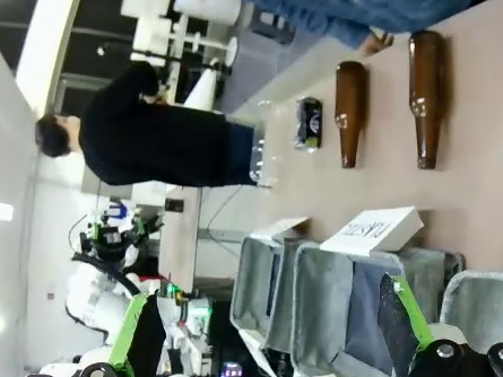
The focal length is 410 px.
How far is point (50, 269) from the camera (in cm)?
533.6
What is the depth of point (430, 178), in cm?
53.9
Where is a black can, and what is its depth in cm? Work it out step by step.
Location: (309, 139)
Endpoints: (307, 150), (310, 97)
Size in the image = √((310 - 307)² + (150 - 97)²) = 53 px
True size ≈ 11.6 cm
Distance from the camera = focal length · true size / size in the image = 410 · 11.6 / 53 = 89.7 cm
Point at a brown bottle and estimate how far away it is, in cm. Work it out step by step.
Location: (350, 88)
Endpoints: (336, 114), (364, 114)
Size in the image = 364 - 336 = 28 px
True size ≈ 5.0 cm
Distance from the camera = focal length · true size / size in the image = 410 · 5.0 / 28 = 73.2 cm
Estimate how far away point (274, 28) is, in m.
3.367
